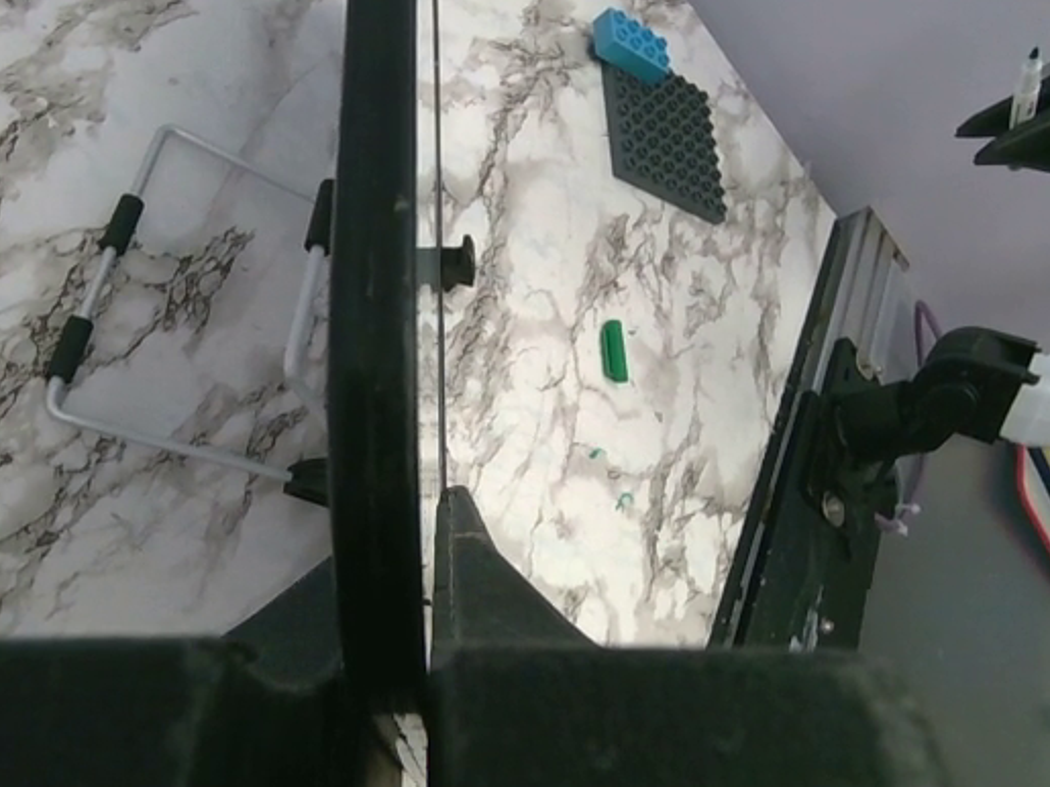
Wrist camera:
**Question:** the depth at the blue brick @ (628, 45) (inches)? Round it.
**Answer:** It's about 24 in away.

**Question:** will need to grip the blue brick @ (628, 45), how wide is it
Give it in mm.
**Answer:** Approximately 38 mm.

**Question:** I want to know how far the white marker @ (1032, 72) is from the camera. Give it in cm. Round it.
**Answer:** 42 cm.

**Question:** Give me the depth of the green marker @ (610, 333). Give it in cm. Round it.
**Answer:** Depth: 53 cm.

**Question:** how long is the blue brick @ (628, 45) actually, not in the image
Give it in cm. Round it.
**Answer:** 7 cm end to end.

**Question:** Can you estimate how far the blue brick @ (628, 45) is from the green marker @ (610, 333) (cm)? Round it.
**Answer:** I get 24 cm.

